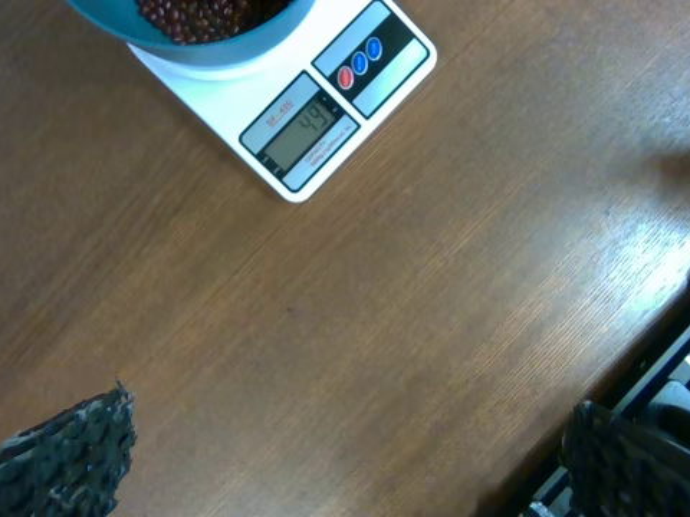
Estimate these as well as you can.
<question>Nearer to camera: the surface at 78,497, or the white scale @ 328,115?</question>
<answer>The surface at 78,497.</answer>
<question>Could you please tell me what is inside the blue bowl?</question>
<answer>Small dark brown beans</answer>
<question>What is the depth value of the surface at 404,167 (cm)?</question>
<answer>Approximately 34.6cm.</answer>
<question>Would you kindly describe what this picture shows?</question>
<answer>A white digital scale holding a blue bowl of small dark brown beans sits on a brown wooden surface, with dark textured gripper fingers at the bottom corners and part of a black object at the right edge.</answer>
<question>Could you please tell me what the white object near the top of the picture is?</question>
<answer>A digital kitchen scale</answer>
